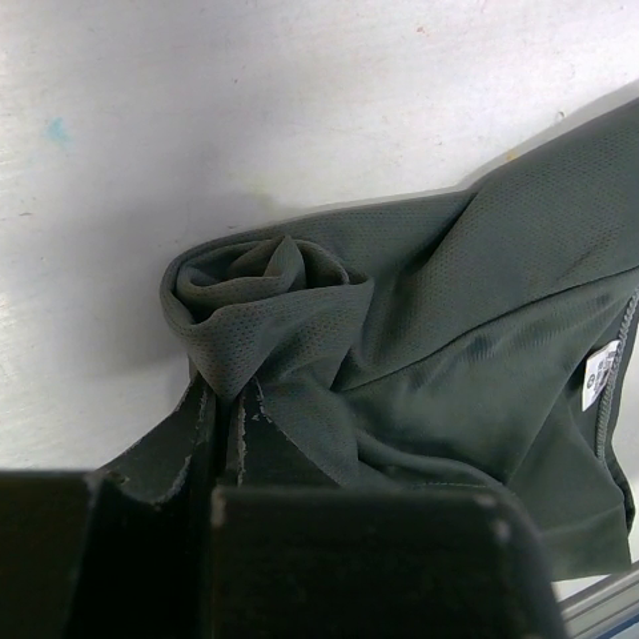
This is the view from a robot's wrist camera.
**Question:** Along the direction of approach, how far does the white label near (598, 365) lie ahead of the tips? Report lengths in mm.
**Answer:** 54

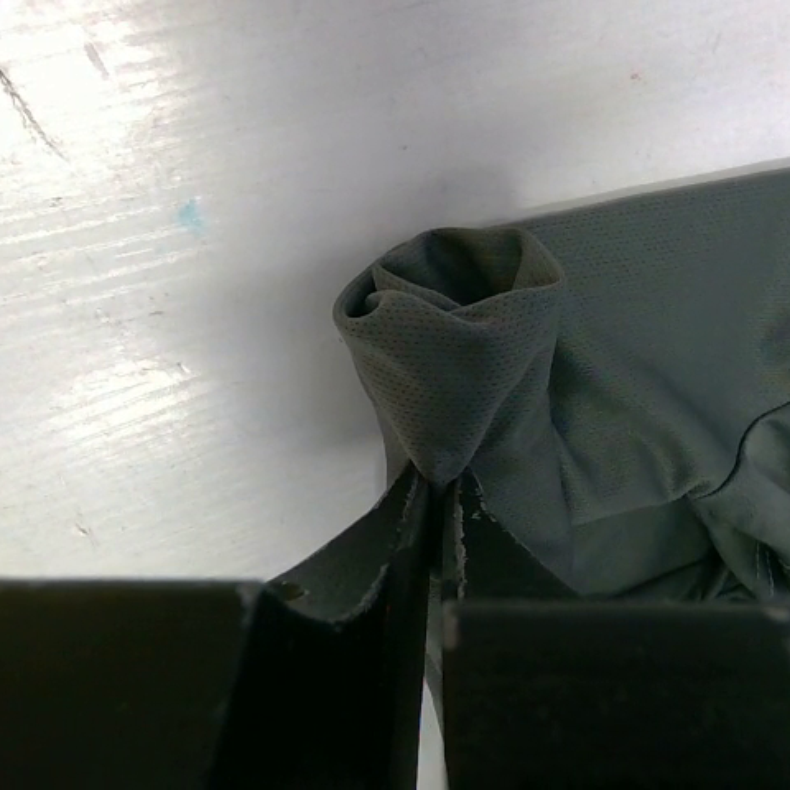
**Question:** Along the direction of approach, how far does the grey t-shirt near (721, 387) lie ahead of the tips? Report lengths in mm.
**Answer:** 44

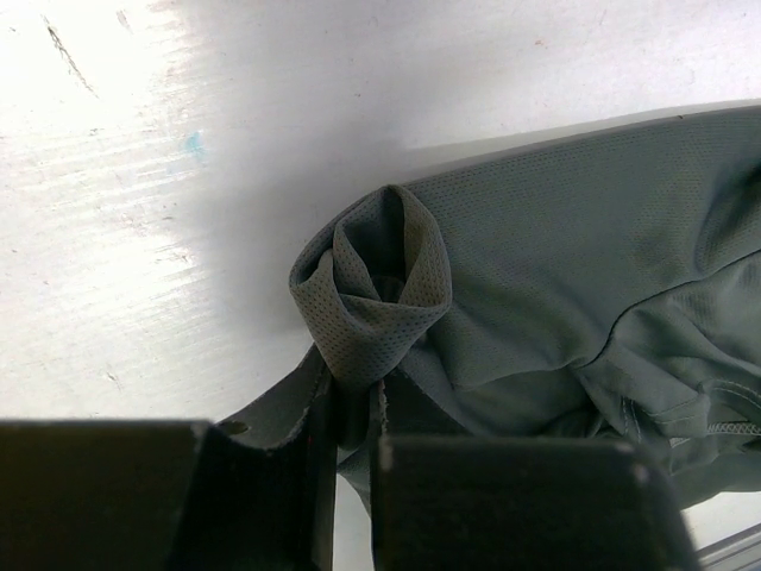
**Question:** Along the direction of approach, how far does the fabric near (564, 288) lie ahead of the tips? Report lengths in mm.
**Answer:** 31

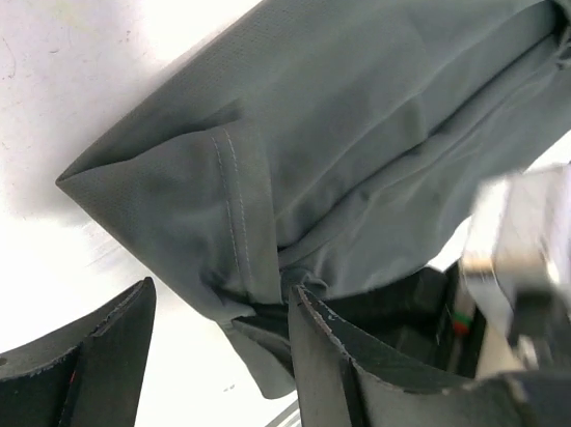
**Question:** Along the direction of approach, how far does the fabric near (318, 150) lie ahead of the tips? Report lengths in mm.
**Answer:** 93

